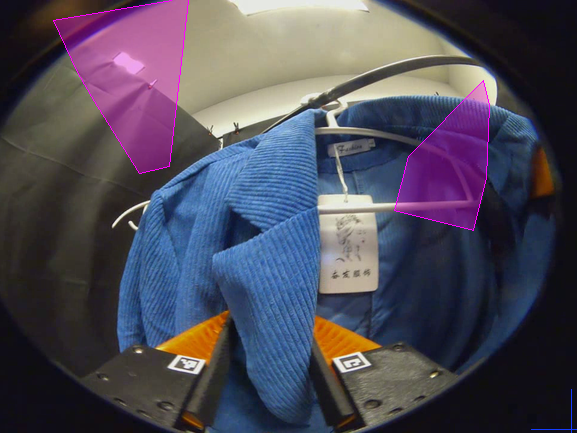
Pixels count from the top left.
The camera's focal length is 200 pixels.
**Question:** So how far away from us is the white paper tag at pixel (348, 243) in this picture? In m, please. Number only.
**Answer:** 0.149

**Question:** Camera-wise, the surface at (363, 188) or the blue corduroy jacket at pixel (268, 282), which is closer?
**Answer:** blue corduroy jacket at pixel (268, 282)

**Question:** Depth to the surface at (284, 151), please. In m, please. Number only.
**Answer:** 0.129

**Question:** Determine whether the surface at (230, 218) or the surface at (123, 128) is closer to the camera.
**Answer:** surface at (230, 218)

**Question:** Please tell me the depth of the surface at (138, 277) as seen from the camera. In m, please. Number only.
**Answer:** 0.128

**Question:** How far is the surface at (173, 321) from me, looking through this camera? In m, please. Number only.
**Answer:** 0.113

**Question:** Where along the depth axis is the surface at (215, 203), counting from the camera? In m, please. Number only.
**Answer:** 0.135

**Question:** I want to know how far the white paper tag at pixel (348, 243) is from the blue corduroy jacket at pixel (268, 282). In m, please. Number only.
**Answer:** 0.085

